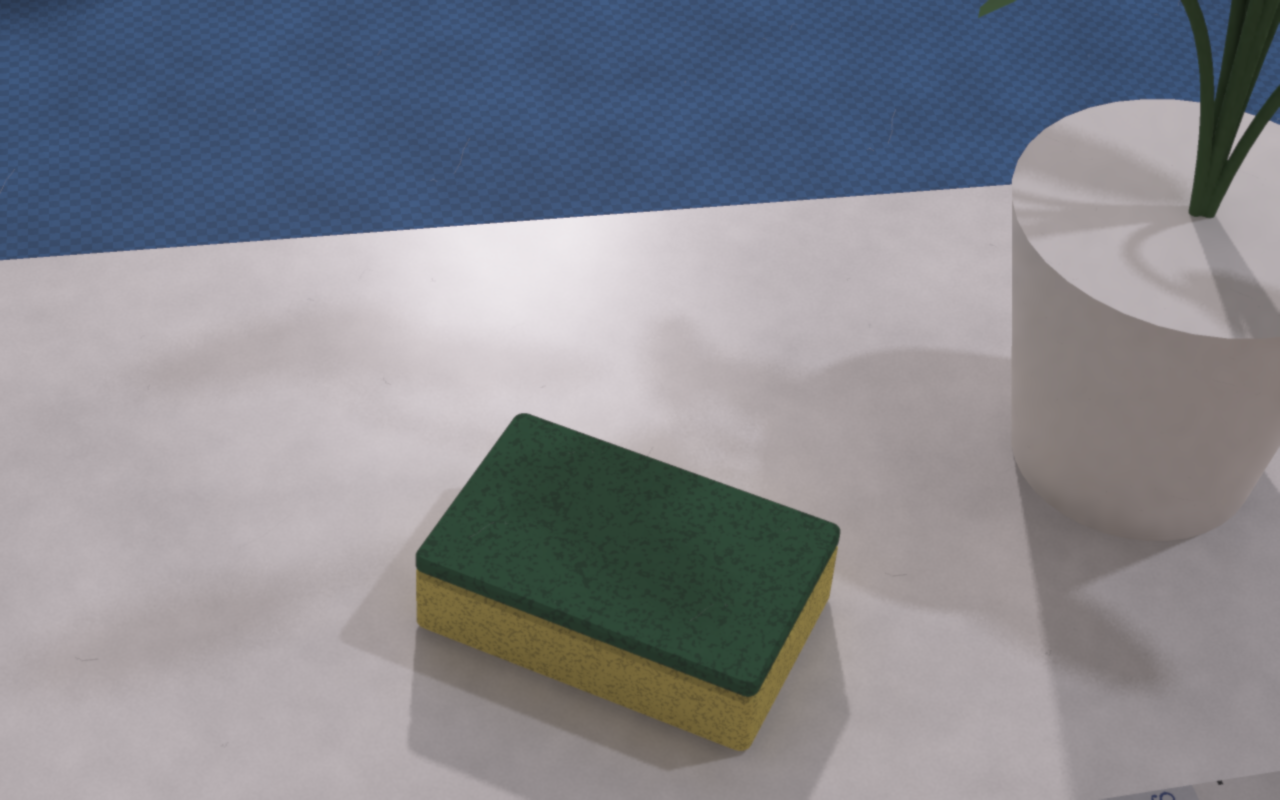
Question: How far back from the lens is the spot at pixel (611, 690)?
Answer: Around 65.3 cm

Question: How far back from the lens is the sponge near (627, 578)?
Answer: Around 65.2 cm

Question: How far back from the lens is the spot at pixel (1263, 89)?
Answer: Around 202.4 cm

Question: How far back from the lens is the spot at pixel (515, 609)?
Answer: Around 65.1 cm

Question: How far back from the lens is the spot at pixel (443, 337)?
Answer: Around 76.7 cm

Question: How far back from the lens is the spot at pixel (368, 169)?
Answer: Around 187.2 cm

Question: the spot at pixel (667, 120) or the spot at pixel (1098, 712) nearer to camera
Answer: The spot at pixel (1098, 712)

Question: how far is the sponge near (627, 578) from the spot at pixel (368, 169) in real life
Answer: Around 126.2 cm

